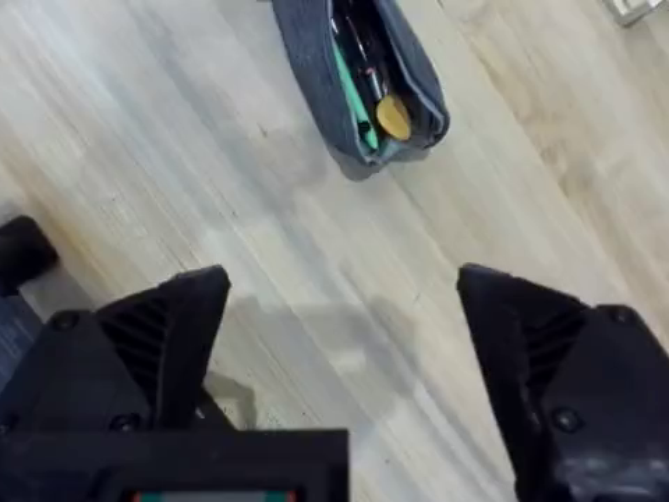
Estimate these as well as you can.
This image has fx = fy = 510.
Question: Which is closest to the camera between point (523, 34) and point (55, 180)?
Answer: point (55, 180)

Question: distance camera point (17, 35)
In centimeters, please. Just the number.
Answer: 41.4

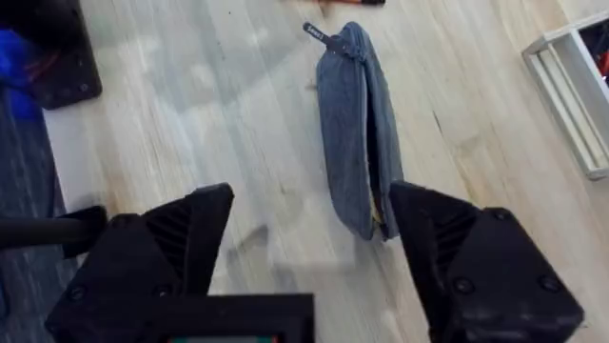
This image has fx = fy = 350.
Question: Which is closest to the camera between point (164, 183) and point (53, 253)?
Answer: point (164, 183)

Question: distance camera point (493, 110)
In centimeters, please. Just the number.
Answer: 44.2

